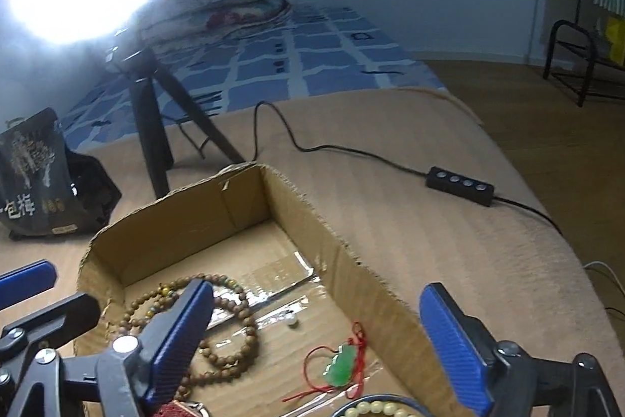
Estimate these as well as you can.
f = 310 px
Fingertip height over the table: 3.3 in
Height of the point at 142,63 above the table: 5.9 in
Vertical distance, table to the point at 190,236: 0.8 in
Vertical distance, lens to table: 7.8 in
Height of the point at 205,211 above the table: 1.5 in
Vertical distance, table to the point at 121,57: 6.4 in
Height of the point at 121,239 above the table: 1.9 in
